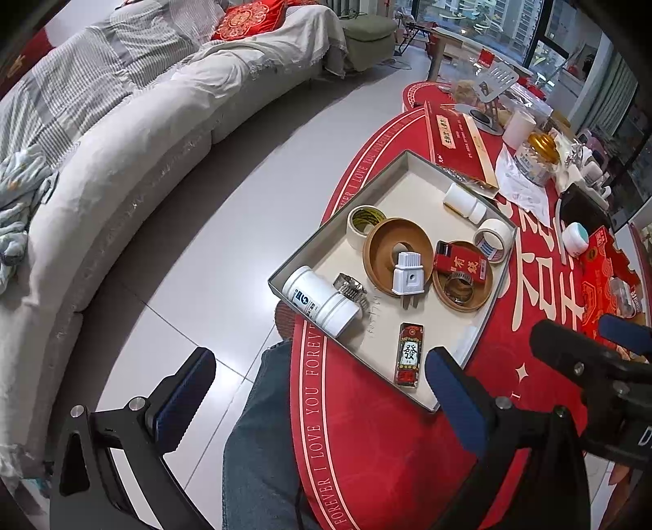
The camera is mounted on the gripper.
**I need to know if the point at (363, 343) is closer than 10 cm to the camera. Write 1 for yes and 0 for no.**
0

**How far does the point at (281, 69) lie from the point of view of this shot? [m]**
I'd say 0.784 m.

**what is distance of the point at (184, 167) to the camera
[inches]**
Roughly 28.0 in.

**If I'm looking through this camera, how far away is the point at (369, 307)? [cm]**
It's roughly 26.0 cm from the lens.

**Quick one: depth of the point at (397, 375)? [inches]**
I'd say 8.8 in.

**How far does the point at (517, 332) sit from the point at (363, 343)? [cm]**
Straight line: 21.5 cm.

